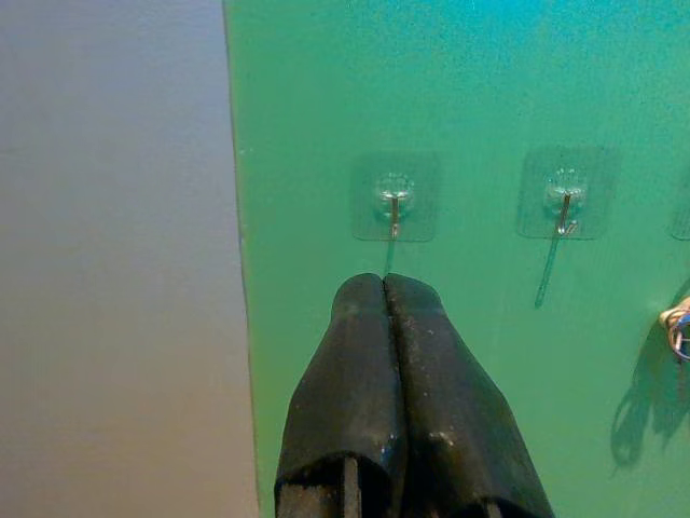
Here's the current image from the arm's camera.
Operator: Which is closer to the camera if you compare the point at column 263, row 311 and the point at column 672, row 48?
Robot: point at column 672, row 48
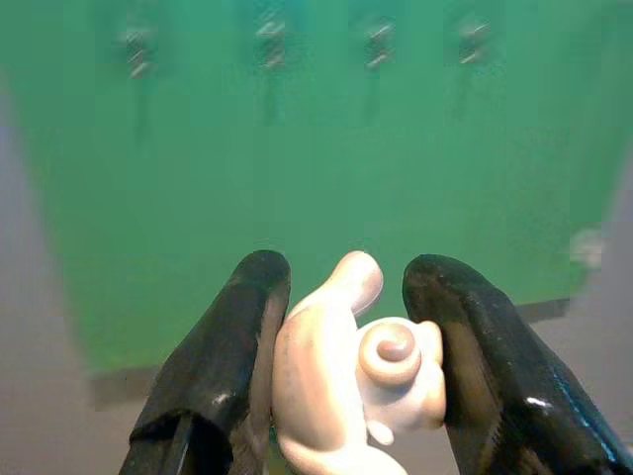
Operator: Which is closer to the camera if you compare the point at column 93, row 409 and the point at column 384, row 112?
Robot: point at column 384, row 112
